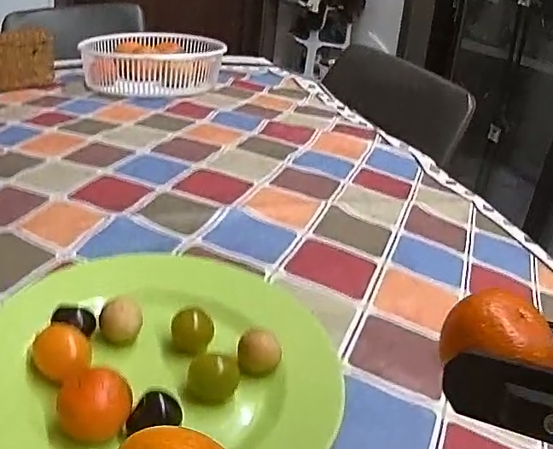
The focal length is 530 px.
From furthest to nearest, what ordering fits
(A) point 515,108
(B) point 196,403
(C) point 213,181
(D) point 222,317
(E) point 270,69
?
(A) point 515,108, (E) point 270,69, (C) point 213,181, (D) point 222,317, (B) point 196,403

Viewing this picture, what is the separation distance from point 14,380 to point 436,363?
279mm

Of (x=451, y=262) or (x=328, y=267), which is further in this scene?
(x=451, y=262)

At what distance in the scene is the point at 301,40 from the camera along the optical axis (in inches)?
86.22

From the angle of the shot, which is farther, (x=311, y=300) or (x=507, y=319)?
(x=311, y=300)

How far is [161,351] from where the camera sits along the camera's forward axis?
311 mm

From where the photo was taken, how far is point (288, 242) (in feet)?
1.52

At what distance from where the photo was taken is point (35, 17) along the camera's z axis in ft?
3.75

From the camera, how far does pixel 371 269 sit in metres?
0.45

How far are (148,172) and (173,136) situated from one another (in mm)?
125

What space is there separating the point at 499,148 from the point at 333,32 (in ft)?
2.87

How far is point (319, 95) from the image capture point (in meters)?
0.96

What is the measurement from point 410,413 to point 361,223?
0.810 ft

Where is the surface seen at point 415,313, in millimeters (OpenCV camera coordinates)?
(110, 66, 401)

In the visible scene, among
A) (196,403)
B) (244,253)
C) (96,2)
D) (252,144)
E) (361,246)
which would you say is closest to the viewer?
(196,403)

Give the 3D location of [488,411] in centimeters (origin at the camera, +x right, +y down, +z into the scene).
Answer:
(6.0, 4.7, 12.9)

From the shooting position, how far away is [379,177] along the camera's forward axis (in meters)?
0.65

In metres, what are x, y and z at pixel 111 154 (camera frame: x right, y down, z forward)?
(-0.189, -0.086, 0.593)

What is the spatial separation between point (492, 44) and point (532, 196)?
1.852 ft

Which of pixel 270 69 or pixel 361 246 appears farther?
pixel 270 69

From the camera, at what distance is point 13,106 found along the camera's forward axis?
75.6 cm

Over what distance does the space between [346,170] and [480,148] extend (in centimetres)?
137.3

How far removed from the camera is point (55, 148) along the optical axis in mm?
601
